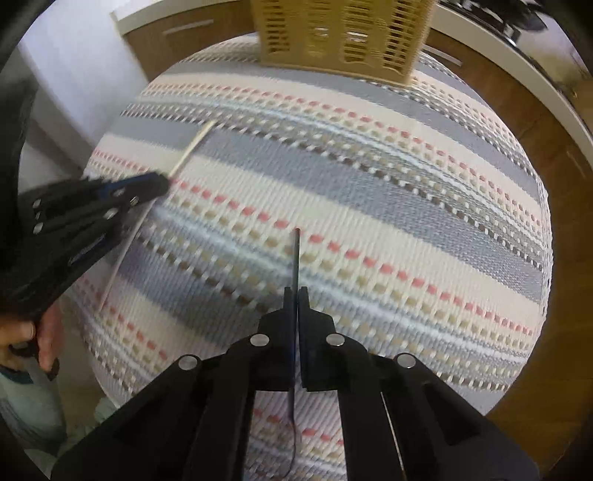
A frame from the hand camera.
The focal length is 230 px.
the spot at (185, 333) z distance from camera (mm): 117
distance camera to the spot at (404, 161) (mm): 145
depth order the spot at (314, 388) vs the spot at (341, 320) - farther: spot at (341, 320)
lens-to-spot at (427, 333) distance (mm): 111
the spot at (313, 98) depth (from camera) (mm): 168
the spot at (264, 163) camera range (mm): 149
